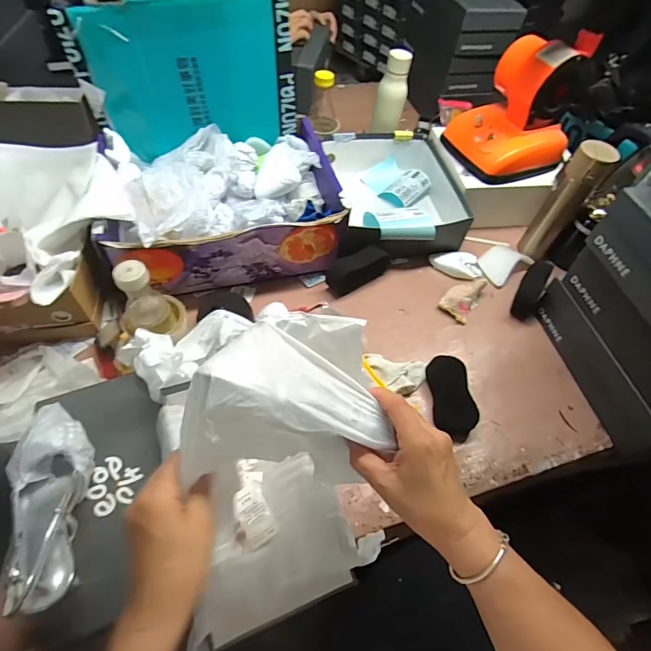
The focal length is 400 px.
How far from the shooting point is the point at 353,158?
0.96 metres

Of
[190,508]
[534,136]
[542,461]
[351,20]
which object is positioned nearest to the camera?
[190,508]

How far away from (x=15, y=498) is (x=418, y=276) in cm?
70.9

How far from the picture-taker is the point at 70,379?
599 millimetres

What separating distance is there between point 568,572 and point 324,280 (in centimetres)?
100.4

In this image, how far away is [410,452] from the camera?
1.086ft

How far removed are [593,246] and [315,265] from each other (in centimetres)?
44.9

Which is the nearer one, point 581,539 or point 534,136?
point 534,136

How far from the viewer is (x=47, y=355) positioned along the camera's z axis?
610mm

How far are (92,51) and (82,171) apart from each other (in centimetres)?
18.8

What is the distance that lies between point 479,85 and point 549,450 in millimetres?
937

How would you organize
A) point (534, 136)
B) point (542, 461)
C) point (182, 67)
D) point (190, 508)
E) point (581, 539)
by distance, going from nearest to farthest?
1. point (190, 508)
2. point (542, 461)
3. point (182, 67)
4. point (534, 136)
5. point (581, 539)

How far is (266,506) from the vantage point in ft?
1.71

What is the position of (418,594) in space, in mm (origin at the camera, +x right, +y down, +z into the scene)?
(126, 364, 546)

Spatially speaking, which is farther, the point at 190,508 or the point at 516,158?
the point at 516,158

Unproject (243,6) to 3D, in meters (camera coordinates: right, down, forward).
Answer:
(-0.131, -0.508, 0.643)

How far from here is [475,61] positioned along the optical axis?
1.01 metres

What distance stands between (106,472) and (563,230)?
87.7 cm

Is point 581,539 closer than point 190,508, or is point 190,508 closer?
point 190,508

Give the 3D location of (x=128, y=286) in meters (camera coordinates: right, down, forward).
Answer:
(-0.259, -0.051, 0.531)

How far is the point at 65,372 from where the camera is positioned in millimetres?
599

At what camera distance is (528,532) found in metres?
1.11

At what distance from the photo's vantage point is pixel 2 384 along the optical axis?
23.33 inches
